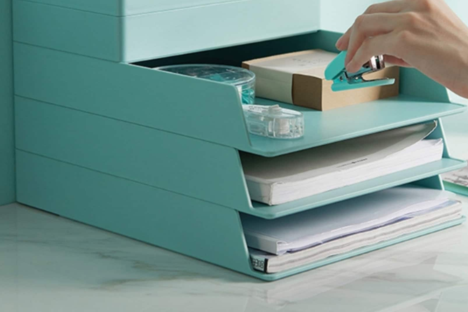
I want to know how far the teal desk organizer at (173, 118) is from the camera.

148 centimetres

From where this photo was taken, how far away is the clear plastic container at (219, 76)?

159 centimetres

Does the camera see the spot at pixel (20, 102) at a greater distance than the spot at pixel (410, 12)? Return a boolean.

true

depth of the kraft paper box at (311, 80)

158 centimetres

